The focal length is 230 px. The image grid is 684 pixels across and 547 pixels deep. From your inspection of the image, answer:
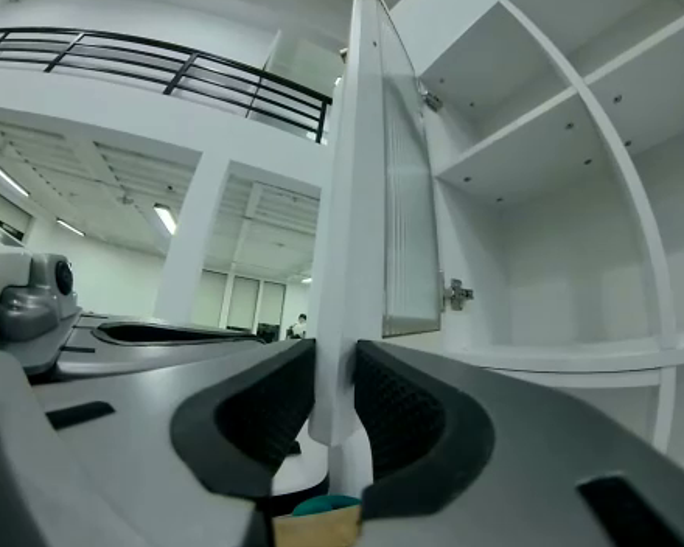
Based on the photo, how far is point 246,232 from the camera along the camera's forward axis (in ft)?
10.231

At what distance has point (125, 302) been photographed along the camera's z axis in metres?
3.740

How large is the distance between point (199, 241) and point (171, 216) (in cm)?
168.4

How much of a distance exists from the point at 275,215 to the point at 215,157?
45.22 inches

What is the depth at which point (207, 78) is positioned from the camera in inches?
64.27

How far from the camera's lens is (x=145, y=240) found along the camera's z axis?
3689mm

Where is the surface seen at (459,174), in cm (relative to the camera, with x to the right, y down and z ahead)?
(21.6, -17.4, 37.6)

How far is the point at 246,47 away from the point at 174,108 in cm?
173.0

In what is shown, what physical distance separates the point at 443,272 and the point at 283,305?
19.012 ft

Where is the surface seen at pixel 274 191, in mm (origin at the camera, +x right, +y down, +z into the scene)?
(-661, -779, 2130)

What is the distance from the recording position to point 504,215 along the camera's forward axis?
0.474 metres

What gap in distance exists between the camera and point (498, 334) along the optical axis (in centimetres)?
41.1

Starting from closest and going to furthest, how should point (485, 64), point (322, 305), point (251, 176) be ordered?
point (322, 305) → point (485, 64) → point (251, 176)

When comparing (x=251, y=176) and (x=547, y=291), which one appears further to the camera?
(x=251, y=176)

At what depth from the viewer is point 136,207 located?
2770mm

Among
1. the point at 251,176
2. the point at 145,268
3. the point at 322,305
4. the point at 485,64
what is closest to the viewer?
the point at 322,305

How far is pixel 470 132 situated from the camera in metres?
0.509

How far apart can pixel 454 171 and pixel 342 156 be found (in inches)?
13.47

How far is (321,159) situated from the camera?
1866 mm

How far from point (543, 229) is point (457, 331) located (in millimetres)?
294

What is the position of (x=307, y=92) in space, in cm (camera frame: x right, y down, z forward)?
(-39.3, -198.3, 210.7)

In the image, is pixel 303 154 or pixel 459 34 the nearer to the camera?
pixel 459 34

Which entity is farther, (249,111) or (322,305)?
(249,111)
